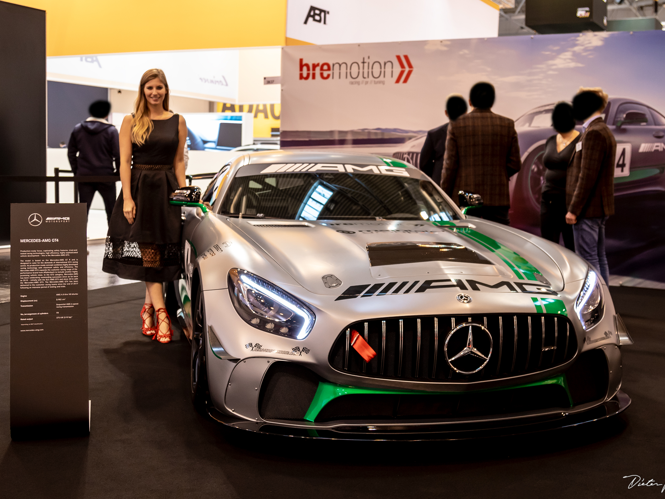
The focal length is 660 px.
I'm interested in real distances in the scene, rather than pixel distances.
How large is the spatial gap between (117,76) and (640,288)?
986cm

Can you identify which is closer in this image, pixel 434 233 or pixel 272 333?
pixel 272 333

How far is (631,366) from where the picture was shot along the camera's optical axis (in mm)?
3891

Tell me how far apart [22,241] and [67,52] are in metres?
9.21

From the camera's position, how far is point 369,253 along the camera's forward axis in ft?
9.03

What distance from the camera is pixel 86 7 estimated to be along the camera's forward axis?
10.2m

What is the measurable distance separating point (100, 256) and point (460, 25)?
7.91 m

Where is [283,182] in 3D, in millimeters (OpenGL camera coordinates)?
(-272, 370, -3676)

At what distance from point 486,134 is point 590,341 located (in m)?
2.82

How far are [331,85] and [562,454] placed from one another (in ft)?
19.3

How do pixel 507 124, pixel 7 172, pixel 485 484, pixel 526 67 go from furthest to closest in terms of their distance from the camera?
1. pixel 7 172
2. pixel 526 67
3. pixel 507 124
4. pixel 485 484

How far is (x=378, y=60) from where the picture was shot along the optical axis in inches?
295

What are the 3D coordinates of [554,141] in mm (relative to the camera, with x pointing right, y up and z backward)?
(1909, 926, -5698)

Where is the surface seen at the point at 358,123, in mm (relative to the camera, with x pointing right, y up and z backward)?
(299, 1455, -7662)

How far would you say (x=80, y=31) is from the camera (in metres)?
10.4

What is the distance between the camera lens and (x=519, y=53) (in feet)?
22.7

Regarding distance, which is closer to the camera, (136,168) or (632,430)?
(632,430)

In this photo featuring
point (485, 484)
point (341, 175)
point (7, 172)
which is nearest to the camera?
point (485, 484)

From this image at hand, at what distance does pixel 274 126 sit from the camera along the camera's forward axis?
45.3 ft

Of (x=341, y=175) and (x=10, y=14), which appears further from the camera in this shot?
(x=10, y=14)

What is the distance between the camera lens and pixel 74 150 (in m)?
7.86

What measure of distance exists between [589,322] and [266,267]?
1287 mm

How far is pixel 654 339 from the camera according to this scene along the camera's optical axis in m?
4.58
